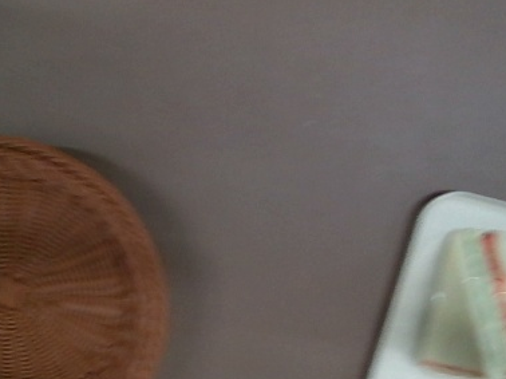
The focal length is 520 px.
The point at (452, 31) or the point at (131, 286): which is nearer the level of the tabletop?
point at (452, 31)
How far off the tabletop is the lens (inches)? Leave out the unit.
19.1
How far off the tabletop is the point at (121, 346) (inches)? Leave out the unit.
0.7
